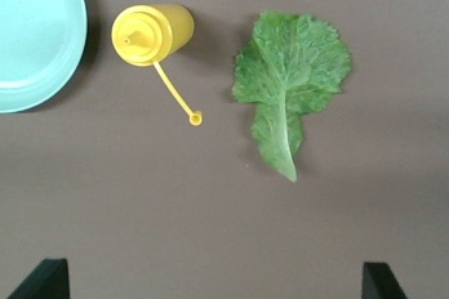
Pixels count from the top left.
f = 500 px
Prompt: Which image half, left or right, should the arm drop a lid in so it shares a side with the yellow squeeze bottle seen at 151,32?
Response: left

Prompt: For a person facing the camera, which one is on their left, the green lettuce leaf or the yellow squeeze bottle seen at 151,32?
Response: the green lettuce leaf

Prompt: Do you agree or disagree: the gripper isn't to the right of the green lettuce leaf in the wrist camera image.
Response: agree

